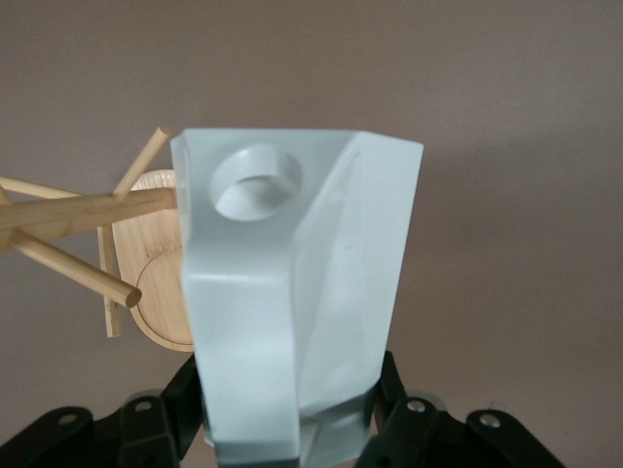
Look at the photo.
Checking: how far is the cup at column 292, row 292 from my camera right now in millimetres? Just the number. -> 102
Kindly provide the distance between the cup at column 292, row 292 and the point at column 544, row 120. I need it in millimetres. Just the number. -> 463
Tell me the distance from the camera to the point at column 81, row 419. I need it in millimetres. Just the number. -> 103
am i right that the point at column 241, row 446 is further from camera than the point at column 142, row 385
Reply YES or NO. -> NO.
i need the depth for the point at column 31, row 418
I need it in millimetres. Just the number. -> 471
